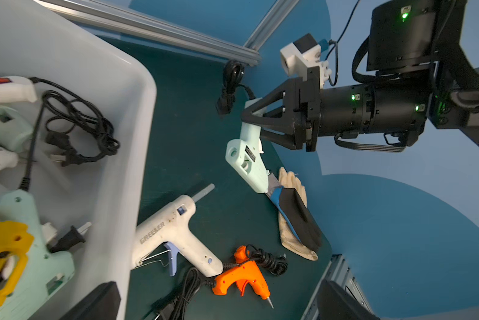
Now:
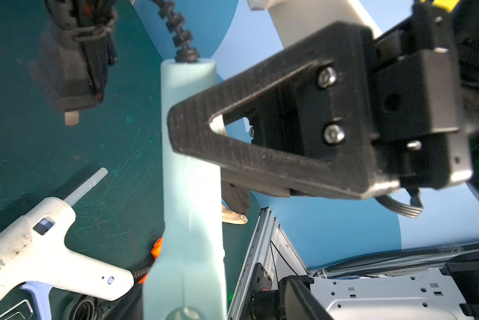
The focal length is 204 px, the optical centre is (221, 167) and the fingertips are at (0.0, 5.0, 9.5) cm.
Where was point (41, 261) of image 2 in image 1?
[177, 231]
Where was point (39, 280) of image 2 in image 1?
[174, 244]
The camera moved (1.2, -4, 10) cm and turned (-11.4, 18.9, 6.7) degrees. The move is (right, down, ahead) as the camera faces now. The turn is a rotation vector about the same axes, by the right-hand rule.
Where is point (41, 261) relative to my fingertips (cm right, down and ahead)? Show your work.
In image 1: (177, 231)
Lens distortion: small
Without the rotation = (177, 231) rotated by (11.4, -18.9, -6.7) degrees = (109, 203)
Parallax in x = 109 − 41 = 68 px
Pixels from centre = 109 − 221 = -112 px
Depth = (focal length × move right − pixels from centre × move ahead) ÷ parallax = (204 × 1.2 − (-112) × 10) ÷ 68 = (244.8 − (-1120)) ÷ 68 = 1364.8 ÷ 68 = 20.1 cm
Right of the camera ≈ -17.8 cm
Down from the camera ≈ 8.6 cm
From the fingertips = (right, down, depth) − fingertips = (-17.8, 8.6, 20.1) − (0.0, 5.0, 9.5) = (-17.8, 3.6, 10.6) cm
Between the fingers? no
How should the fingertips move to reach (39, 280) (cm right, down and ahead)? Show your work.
In image 1: (174, 244)
Lens distortion: small
Without the rotation = (174, 244) rotated by (11.4, -18.9, -6.7) degrees = (108, 216)
Parallax in x = 108 − 39 = 69 px
Pixels from centre = 108 − 221 = -113 px
Depth = (focal length × move right − pixels from centre × move ahead) ÷ parallax = (204 × 1.2 − (-113) × 10) ÷ 69 = (244.8 − (-1130)) ÷ 69 = 1374.8 ÷ 69 = 19.9 cm
Right of the camera ≈ -17.8 cm
Down from the camera ≈ 10.3 cm
From the fingertips = (right, down, depth) − fingertips = (-17.8, 10.3, 19.9) − (0.0, 5.0, 9.5) = (-17.8, 5.3, 10.4) cm
Between the fingers? no
